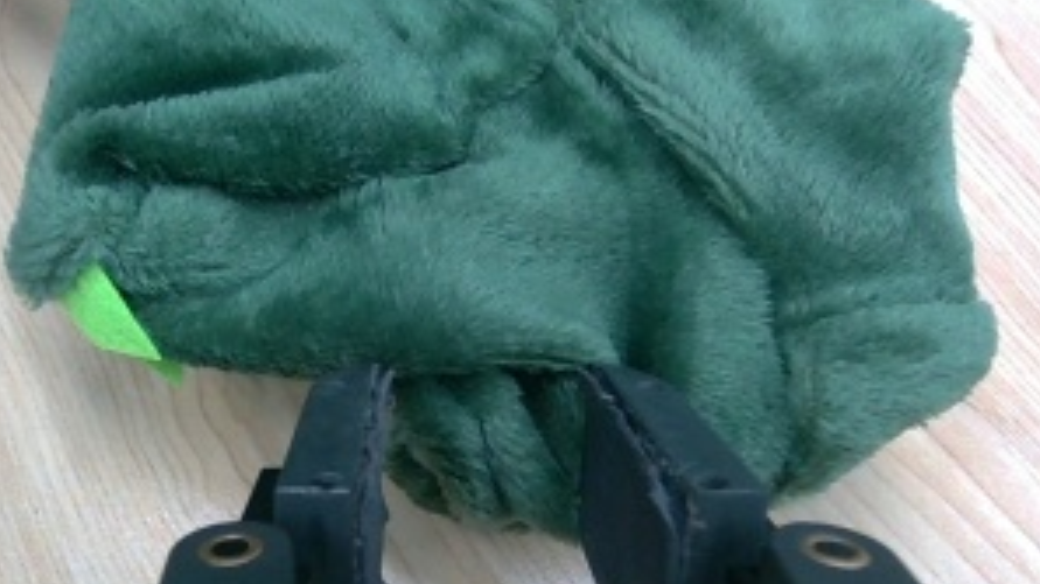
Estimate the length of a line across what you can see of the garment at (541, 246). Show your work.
Physical span ~ 13.5 cm
Endpoints: (8, 246), (968, 246)
Span in pixels = 968 - 8 = 960 px
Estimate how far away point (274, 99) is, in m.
0.096
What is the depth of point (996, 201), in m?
0.190
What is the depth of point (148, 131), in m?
0.096
